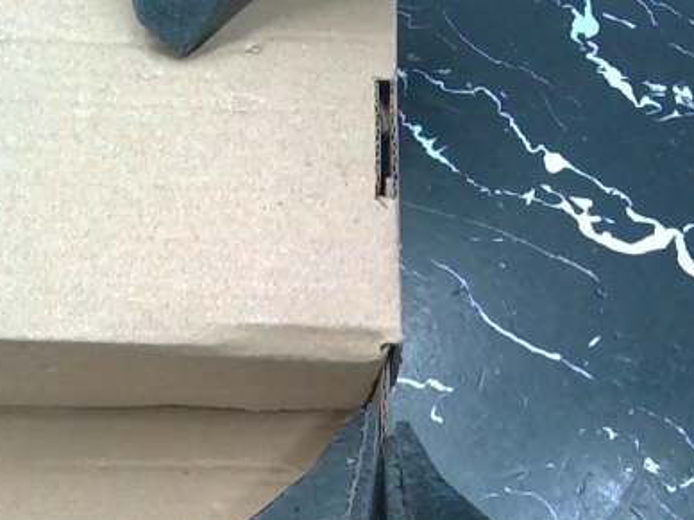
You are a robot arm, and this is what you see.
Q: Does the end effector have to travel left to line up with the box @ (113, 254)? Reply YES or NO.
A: YES
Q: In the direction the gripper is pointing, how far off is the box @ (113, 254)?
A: roughly 1.7 centimetres
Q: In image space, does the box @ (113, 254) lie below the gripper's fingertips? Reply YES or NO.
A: NO
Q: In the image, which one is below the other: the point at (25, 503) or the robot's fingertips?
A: the point at (25, 503)
